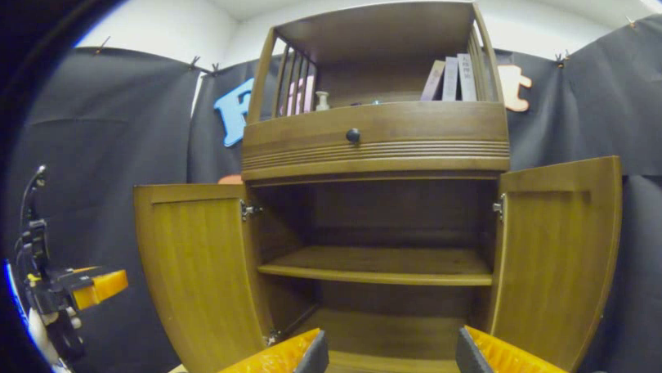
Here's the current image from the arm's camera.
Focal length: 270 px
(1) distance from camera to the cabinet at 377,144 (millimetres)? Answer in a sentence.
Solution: Measured from the camera, the cabinet at 377,144 is 467 mm away.
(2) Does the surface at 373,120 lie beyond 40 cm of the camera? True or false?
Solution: true
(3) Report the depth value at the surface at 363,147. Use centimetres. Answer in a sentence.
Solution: The range from the camera to the surface at 363,147 is 47.8 cm.
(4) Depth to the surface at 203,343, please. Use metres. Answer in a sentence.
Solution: The surface at 203,343 sits 0.352 m from the camera.
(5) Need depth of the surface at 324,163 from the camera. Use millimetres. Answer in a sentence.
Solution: The distance from the camera to the surface at 324,163 is 504 mm.
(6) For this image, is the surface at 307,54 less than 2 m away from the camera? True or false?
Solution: true
